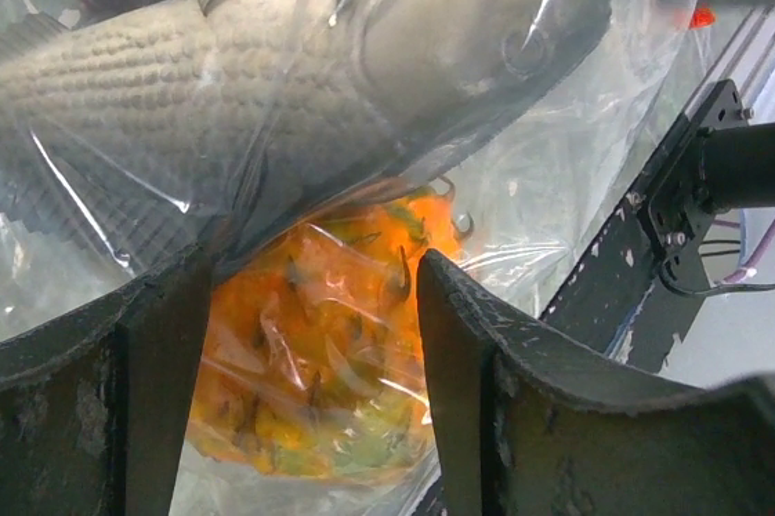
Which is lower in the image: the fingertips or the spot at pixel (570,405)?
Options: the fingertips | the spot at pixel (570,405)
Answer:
the spot at pixel (570,405)
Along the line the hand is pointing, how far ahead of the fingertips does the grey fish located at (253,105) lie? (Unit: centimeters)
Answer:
1.9 centimeters
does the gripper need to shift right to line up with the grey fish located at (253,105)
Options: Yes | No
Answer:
No
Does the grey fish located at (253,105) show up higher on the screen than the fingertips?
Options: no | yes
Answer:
yes
